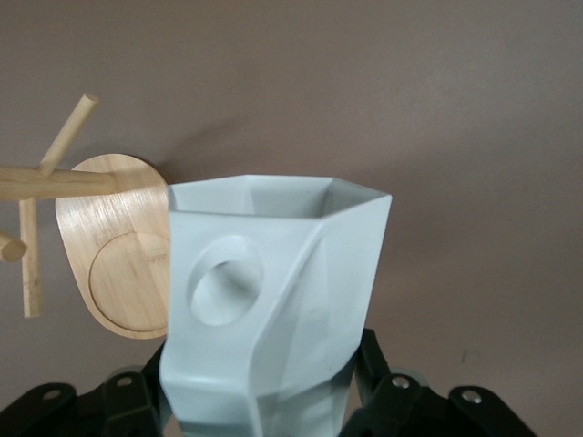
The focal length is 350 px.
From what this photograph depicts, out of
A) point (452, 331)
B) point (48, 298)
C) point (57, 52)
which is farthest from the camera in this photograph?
point (452, 331)

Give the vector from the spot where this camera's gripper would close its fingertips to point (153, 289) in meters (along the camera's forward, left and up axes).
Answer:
(0.246, 0.154, -0.015)

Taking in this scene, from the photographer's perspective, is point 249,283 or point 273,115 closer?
point 249,283

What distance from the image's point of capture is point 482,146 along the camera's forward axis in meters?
0.440

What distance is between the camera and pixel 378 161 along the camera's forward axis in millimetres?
429

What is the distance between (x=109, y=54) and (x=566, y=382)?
0.718 meters

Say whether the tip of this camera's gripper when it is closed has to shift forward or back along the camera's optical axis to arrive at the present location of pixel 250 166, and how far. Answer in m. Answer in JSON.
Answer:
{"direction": "forward", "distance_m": 0.251}

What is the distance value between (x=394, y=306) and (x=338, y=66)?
30.4 cm

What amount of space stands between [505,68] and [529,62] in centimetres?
3.3

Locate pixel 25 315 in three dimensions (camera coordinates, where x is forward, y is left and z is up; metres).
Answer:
(0.235, 0.180, -0.062)

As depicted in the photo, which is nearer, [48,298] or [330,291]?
[330,291]

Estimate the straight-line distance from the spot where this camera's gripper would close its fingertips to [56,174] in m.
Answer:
0.235

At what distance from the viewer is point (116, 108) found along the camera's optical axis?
0.394m

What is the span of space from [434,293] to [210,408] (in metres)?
0.412

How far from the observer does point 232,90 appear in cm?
40.4

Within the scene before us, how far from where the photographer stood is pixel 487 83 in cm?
43.3

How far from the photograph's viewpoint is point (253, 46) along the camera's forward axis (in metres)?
0.401

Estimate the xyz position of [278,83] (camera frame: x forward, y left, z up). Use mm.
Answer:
(408, 19, 161)

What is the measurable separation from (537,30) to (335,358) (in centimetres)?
50.4

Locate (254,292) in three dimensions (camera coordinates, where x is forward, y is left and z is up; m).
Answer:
(0.106, 0.012, -0.021)

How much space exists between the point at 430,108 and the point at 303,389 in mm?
400

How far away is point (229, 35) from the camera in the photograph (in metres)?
0.397

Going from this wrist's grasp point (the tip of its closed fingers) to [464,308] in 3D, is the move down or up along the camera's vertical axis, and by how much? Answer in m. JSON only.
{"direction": "down", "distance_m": 0.050}

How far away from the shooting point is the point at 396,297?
450 millimetres

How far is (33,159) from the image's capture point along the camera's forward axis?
15.41 inches

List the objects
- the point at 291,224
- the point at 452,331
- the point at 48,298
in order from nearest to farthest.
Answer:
1. the point at 291,224
2. the point at 48,298
3. the point at 452,331

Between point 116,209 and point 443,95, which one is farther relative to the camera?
point 443,95
